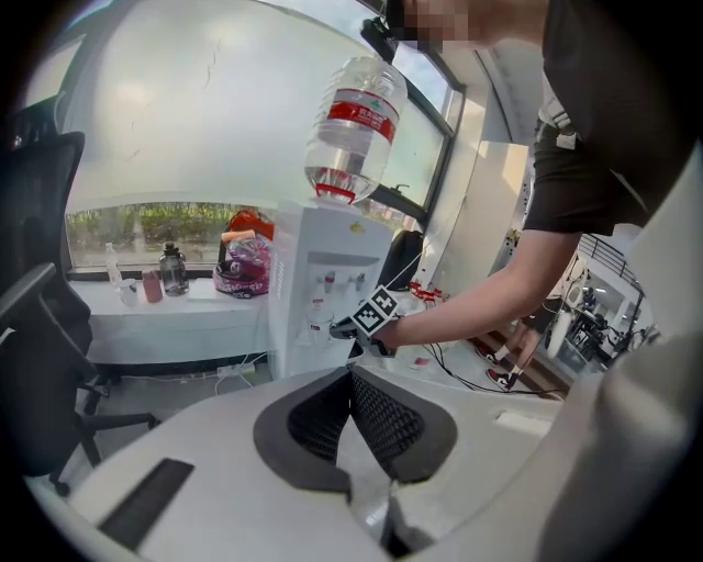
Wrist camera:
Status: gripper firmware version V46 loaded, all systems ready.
1. How much farther away does the surface at (458, 234) sit than the dispenser at (328, 274)? Measure in centimetres.
81.2 centimetres
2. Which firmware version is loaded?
The loaded gripper firmware version is V46.
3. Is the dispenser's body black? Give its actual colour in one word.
White
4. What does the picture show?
A fisheye view shows a black gripper in front of a white water dispenser by a window, with a person in dark clothes reaching towards it and a black office chair on the left.
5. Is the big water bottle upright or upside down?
The big water bottle is upside down on top of the dispenser.
